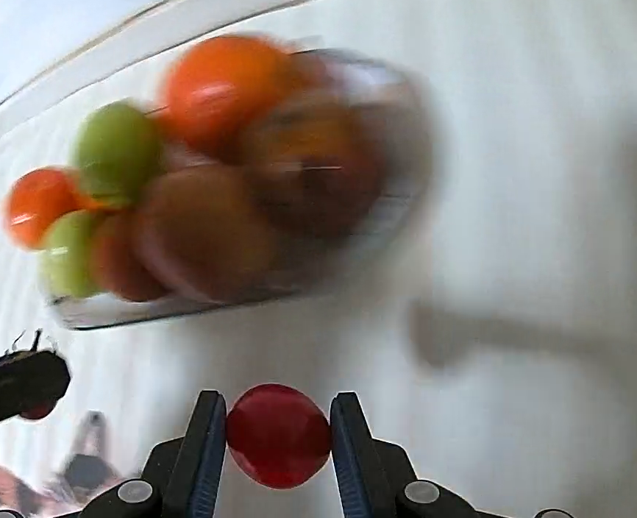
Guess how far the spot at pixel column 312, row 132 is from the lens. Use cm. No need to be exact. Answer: 18 centimeters
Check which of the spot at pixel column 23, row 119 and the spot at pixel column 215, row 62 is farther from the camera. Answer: the spot at pixel column 23, row 119
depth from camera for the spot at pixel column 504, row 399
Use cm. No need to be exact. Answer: 18 centimeters
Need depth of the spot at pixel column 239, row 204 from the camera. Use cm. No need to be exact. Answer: 19 centimeters
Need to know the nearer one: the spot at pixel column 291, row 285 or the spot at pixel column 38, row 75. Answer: the spot at pixel column 291, row 285
